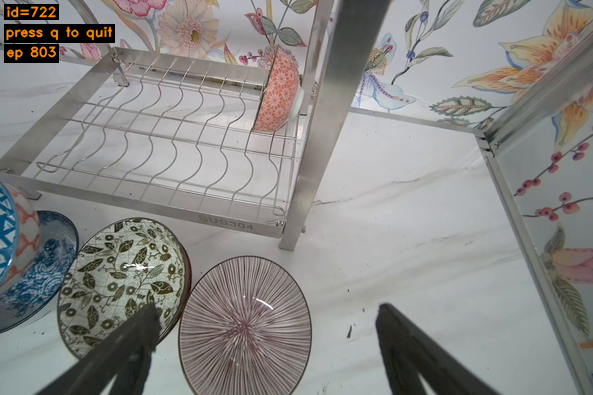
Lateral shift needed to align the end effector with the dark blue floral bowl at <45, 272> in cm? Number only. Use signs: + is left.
26.5
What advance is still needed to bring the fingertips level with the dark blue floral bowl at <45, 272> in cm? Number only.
13.9
